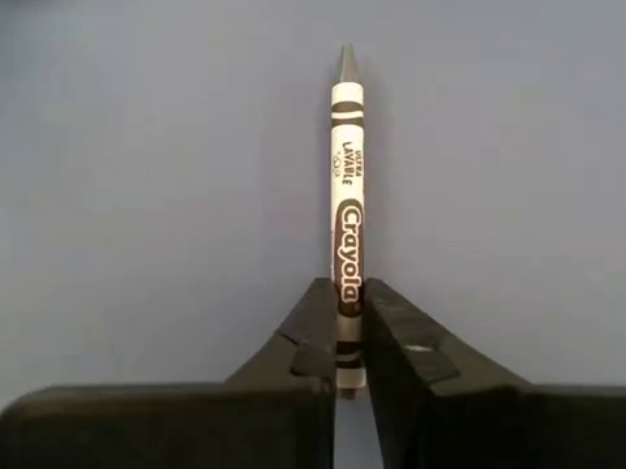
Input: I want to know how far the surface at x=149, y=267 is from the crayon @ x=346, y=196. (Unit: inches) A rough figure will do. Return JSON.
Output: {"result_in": 2}
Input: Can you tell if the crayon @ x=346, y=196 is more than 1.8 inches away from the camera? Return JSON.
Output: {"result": true}
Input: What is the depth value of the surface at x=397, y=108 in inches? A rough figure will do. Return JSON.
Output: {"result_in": 5}
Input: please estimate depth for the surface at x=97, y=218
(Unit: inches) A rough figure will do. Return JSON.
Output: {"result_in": 4}
